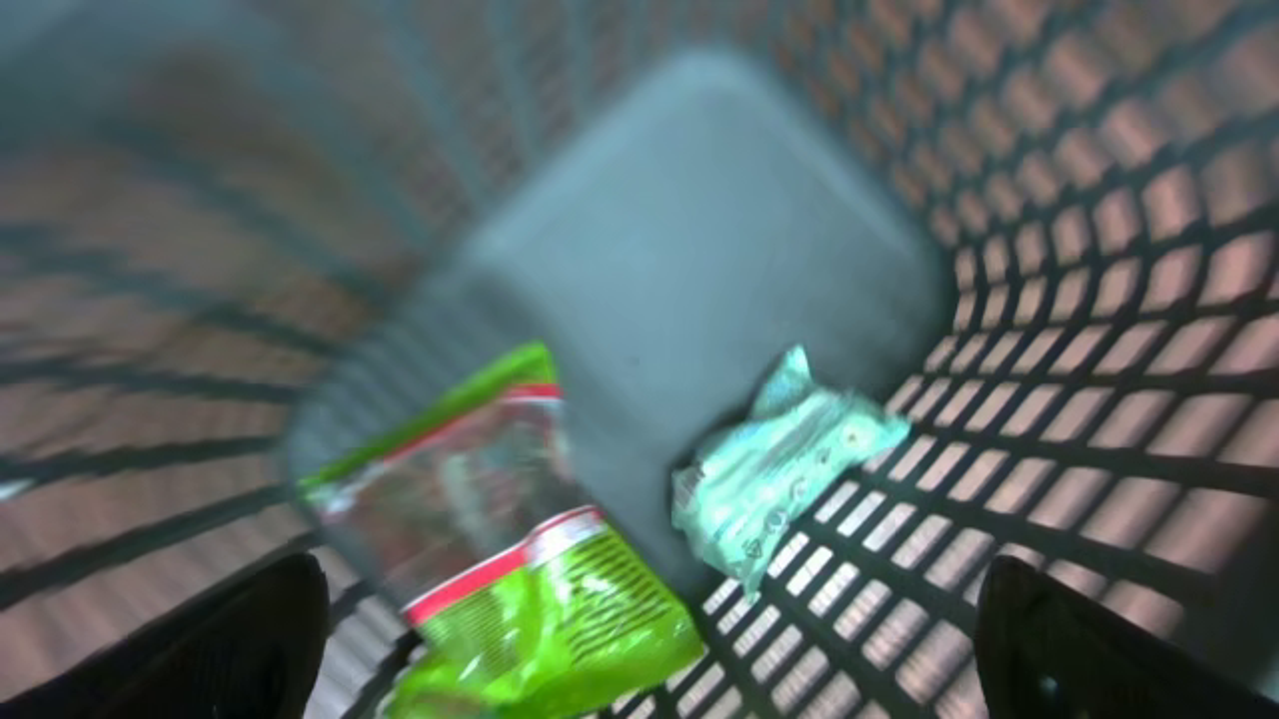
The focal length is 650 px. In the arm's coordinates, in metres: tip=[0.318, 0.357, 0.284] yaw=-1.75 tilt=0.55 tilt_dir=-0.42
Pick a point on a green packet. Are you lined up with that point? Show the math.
Green packet: pixel (556, 630)
Spot straight below the gripper: (572, 460)
Offset right in the image ~ -0.008 m
Offset up in the image ~ -0.072 m
Image right, in the arm's axes = (cos(yaw), sin(yaw)) = (cos(-1.75), sin(-1.75)) = (-0.178, -0.984)
Image up, in the arm's axes = (-sin(yaw), cos(yaw)) = (0.984, -0.178)
Move = offset right * image right + offset up * image up = -0.008 * (-0.178, -0.984) + (-0.072) * (0.984, -0.178) = (-0.069, 0.021) m
New position = tip + move = (0.318, 0.357) + (-0.069, 0.021) = (0.249, 0.378) m
Distance to move = sqrt((-0.069)**2 + 0.021**2) = 0.072 m
Lined up (within 0.02 m)? 0.072 >= 0.02, so no
